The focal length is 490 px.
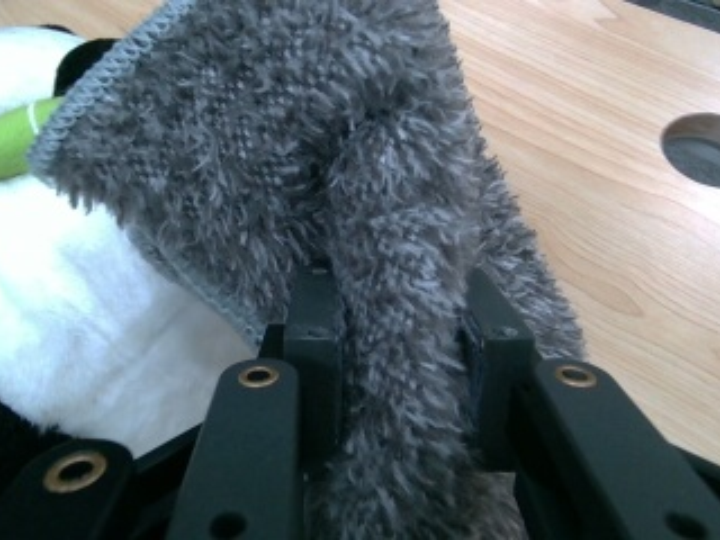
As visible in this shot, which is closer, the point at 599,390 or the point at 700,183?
the point at 599,390

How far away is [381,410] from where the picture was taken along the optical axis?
0.264 feet

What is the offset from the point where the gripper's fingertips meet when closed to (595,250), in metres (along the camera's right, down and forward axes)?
(0.103, -0.017, 0.116)

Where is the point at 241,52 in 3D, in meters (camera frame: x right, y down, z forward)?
(-0.023, -0.043, 0.095)

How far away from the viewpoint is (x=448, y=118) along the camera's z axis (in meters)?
0.096

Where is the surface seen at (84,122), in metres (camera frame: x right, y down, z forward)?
(-0.054, -0.029, 0.093)

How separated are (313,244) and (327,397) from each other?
34 mm

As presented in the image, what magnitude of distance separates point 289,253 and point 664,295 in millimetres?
188

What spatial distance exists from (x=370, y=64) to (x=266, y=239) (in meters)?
0.040

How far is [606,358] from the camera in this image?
204mm

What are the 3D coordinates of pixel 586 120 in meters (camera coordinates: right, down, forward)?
(0.122, -0.081, 0.266)

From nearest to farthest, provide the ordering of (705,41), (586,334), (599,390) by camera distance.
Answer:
(599,390) < (586,334) < (705,41)

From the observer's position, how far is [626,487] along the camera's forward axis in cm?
5.3

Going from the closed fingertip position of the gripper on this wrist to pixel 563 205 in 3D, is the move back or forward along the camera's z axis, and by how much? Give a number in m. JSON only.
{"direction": "forward", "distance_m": 0.129}

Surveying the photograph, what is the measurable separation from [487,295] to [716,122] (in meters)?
0.255

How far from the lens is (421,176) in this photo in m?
0.092

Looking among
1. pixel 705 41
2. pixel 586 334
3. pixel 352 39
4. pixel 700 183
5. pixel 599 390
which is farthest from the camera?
pixel 705 41

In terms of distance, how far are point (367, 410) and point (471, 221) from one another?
0.130 feet

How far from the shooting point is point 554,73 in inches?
11.23

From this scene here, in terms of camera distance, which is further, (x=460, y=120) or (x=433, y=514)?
(x=460, y=120)

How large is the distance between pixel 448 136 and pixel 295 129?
3.0cm

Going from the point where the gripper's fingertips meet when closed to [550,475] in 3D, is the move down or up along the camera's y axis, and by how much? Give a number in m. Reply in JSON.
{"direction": "down", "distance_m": 0.019}

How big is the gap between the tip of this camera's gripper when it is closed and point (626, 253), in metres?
0.164

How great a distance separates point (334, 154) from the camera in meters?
0.097

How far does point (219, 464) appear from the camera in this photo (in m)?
0.055

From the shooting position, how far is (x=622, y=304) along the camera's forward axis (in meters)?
0.215

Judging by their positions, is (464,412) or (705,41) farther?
(705,41)
